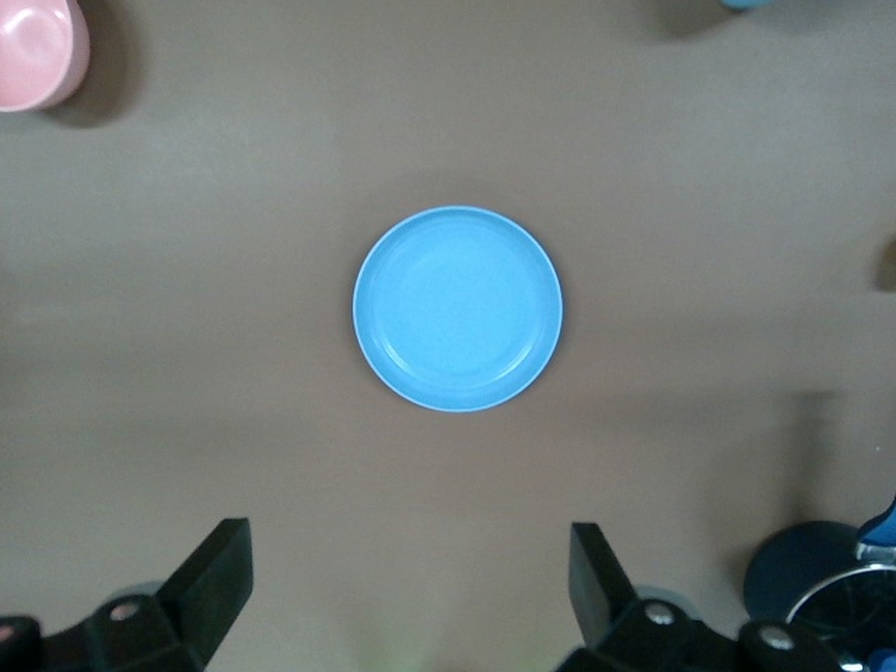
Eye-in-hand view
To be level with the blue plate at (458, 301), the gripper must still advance 0.37 m.
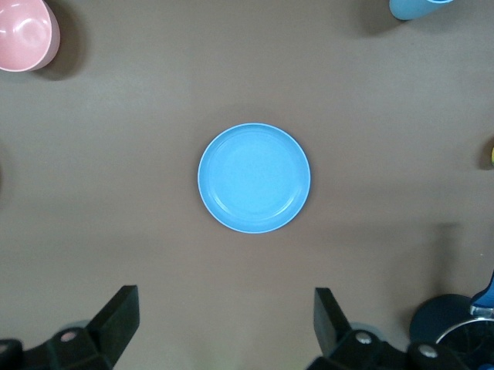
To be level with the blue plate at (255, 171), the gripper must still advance 0.38 m.
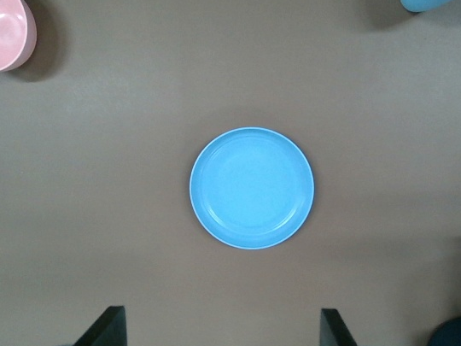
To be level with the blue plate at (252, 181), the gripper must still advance 0.38 m.
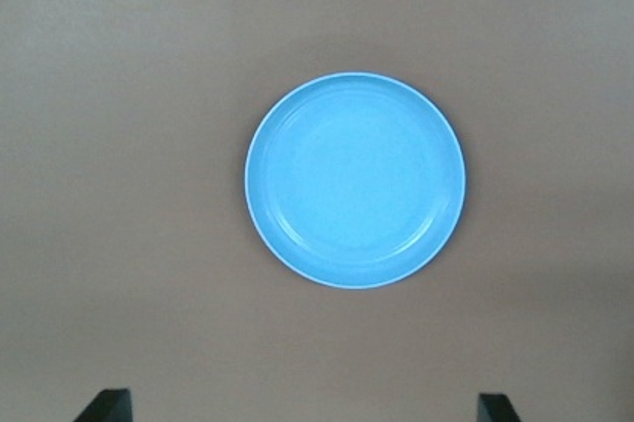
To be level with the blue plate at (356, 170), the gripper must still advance 0.38 m.
